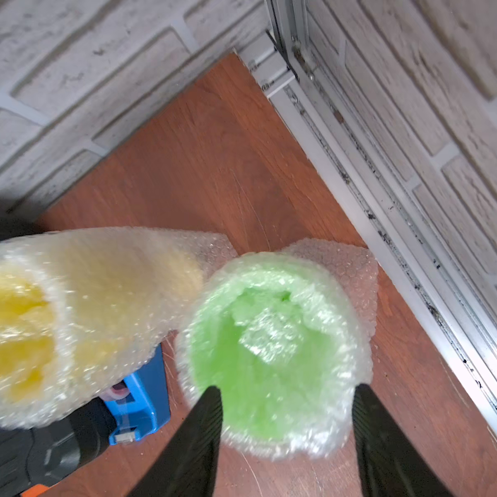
From the jaws, how far left or right is the bubble wrap seen at <61, 309>?
(1) 126 mm left
(2) 126 mm right
=> (1) 126 mm left
Where along the depth axis is the bubble wrap seen at <61, 309>, counting from the camera?
(1) 25 mm
(2) 152 mm
(3) 84 mm
(4) 46 mm
=> (2) 152 mm
